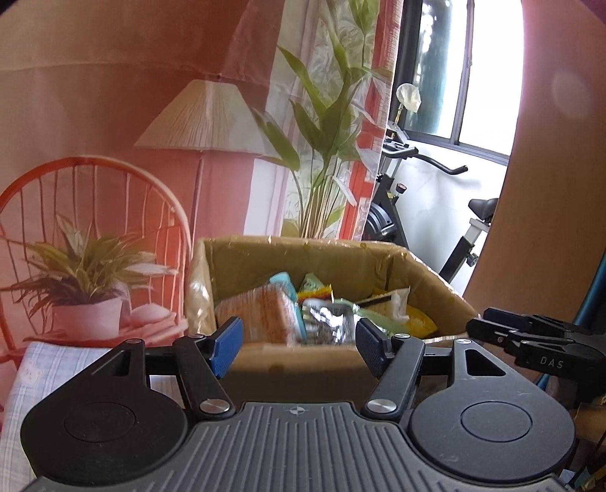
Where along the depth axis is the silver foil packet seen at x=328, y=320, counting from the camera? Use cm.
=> About 26.4 cm.
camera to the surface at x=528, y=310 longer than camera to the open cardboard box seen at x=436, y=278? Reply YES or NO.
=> YES.
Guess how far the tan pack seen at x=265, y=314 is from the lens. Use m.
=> About 0.264 m.
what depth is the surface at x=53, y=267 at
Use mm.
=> About 336 mm.
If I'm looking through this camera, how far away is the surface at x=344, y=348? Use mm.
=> About 189 mm.
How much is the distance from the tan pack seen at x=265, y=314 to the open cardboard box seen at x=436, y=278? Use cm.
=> About 23.1 cm.
